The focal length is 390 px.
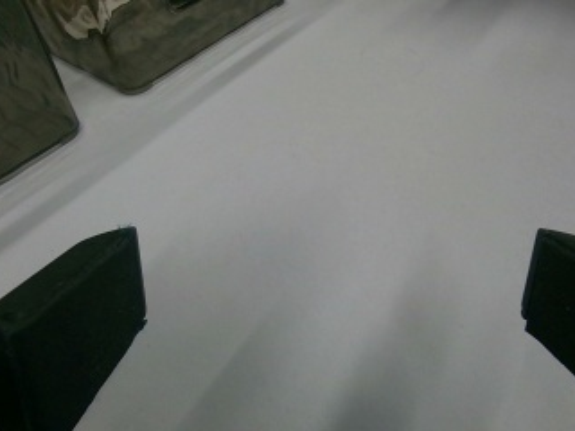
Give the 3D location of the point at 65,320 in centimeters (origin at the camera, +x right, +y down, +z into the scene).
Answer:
(-3.6, 1.7, 6.4)

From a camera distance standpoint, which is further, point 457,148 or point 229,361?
point 457,148

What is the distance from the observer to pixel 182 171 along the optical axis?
180 millimetres

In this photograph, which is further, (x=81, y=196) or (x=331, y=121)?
(x=331, y=121)

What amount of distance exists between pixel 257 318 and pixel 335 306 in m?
0.028

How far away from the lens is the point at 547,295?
0.079 m

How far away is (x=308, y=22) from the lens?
26.8cm

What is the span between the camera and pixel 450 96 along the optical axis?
0.224 meters

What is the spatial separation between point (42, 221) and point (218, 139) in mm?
84

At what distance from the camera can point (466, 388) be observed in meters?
0.127

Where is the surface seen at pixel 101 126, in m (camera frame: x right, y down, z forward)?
(-0.092, -0.044, 0.196)

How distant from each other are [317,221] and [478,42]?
0.642ft

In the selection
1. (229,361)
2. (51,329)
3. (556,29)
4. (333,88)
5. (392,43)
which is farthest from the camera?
(556,29)

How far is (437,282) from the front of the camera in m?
0.150

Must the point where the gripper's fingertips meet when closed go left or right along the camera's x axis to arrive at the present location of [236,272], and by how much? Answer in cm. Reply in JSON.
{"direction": "left", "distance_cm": 3.2}

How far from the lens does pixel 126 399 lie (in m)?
0.122

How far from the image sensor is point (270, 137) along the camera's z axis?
19.6cm

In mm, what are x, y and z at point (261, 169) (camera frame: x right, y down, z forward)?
(-12, -21, 183)

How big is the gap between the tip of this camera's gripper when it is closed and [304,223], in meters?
0.052

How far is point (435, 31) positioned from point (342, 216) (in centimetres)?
18.1

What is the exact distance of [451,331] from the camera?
139 millimetres

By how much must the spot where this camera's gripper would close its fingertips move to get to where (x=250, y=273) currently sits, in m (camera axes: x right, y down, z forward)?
(-0.027, 0.015, 0.037)

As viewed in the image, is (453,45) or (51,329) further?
(453,45)

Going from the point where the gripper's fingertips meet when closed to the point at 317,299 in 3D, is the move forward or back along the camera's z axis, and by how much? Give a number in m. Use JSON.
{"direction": "forward", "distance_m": 0.031}

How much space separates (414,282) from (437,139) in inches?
3.48

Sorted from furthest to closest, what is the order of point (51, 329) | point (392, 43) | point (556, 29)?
point (556, 29)
point (392, 43)
point (51, 329)

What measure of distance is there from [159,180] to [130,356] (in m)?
0.078
